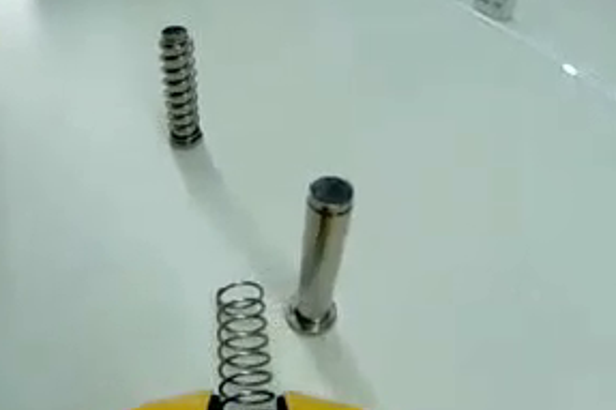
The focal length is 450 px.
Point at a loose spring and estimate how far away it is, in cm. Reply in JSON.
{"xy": [243, 353], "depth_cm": 13.6}
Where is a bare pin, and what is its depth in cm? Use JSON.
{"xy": [316, 252], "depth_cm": 11.7}
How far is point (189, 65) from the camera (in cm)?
19.0
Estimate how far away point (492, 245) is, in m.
0.17
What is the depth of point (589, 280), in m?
0.15
